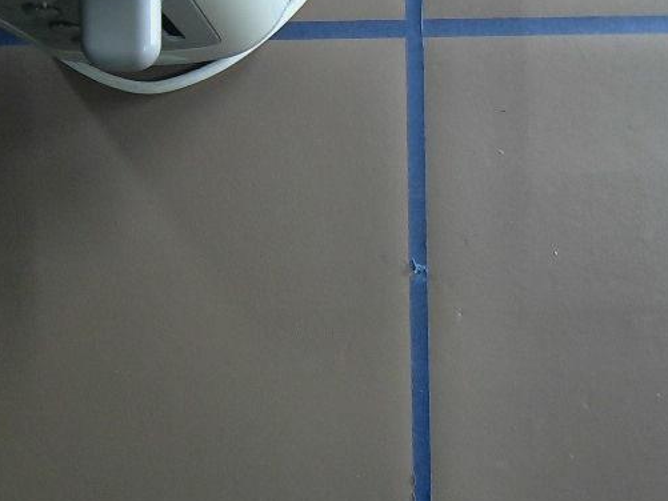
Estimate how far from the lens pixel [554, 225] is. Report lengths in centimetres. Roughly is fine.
34
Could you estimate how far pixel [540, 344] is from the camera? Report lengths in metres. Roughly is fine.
0.34
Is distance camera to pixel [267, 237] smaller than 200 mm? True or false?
False.
